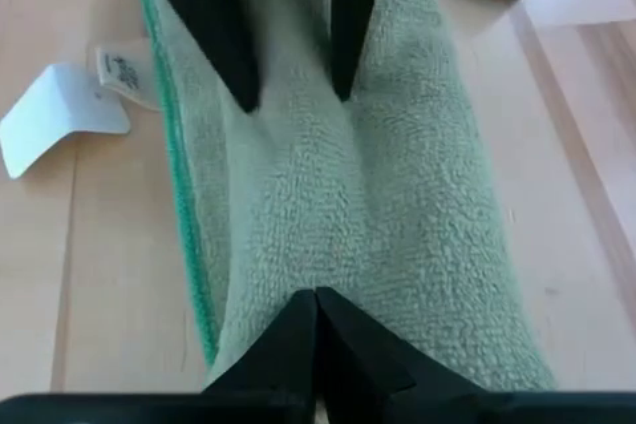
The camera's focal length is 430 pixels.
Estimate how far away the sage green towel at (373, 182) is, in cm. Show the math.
Actual size ≈ 9.7 cm
Edges: (178, 217), (488, 163)
Apparent size = √((488 − 178)² + (217 − 163)²) = 315 px
Distance = focal length × actual size / apparent size = 430 × 9.7 / 315 = 13.2 cm
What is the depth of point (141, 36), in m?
0.168
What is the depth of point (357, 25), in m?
0.118
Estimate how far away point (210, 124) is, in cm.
14.3
